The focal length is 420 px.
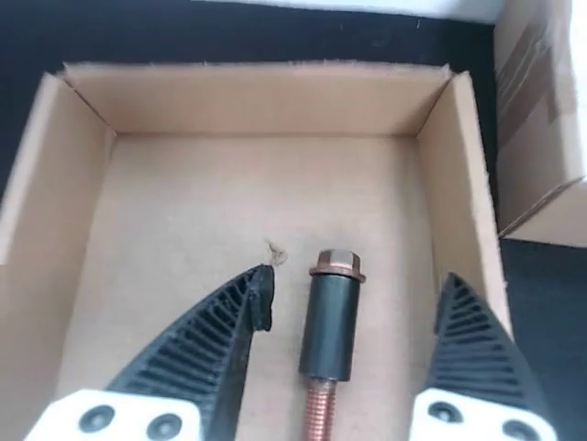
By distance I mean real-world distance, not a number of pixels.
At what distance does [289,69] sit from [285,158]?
0.044 m

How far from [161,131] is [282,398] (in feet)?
0.413

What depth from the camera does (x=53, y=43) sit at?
213mm

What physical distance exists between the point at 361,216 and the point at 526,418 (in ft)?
0.360

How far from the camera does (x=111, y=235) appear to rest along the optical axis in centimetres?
17.7

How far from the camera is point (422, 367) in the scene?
6.02 inches

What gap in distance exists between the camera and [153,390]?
3.35 inches

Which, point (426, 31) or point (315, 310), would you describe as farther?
point (426, 31)

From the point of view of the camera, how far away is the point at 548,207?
147 millimetres

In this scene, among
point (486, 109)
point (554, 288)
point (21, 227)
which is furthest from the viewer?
point (486, 109)

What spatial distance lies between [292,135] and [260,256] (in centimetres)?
5.9

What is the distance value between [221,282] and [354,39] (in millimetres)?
137

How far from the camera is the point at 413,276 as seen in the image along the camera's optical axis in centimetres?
16.6

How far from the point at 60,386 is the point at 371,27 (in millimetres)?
212

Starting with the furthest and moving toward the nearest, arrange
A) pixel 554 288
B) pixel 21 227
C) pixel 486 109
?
pixel 486 109, pixel 554 288, pixel 21 227

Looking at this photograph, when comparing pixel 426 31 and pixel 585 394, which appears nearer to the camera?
pixel 585 394

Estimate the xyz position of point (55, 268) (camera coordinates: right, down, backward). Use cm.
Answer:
(-8.7, 2.0, -15.6)

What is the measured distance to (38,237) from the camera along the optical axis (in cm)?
14.7

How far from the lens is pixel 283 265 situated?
0.170 m

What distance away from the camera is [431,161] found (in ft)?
0.574

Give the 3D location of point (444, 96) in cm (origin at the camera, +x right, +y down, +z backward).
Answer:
(6.0, -4.6, -16.2)

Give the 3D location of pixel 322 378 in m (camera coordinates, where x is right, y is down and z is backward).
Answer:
(0.011, 0.056, -0.144)
